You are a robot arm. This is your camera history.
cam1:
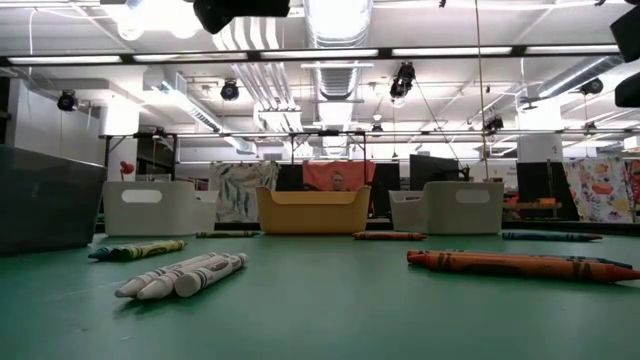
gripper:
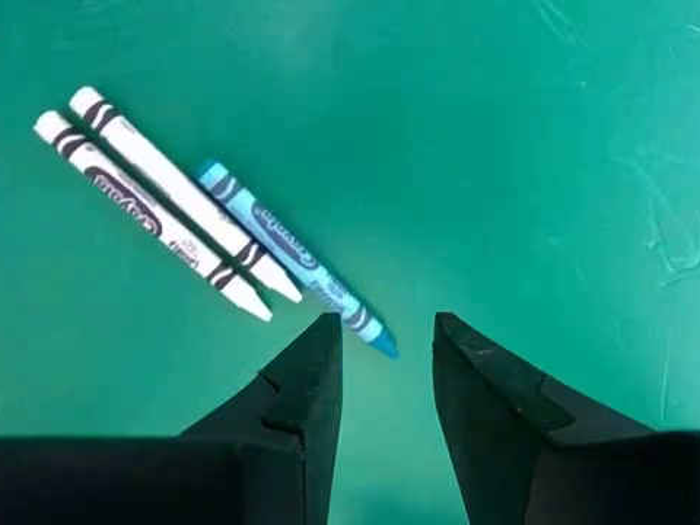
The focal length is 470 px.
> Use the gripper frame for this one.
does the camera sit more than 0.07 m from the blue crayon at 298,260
yes
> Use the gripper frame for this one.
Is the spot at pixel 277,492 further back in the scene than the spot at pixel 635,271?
no
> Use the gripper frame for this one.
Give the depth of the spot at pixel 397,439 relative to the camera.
around 0.184 m
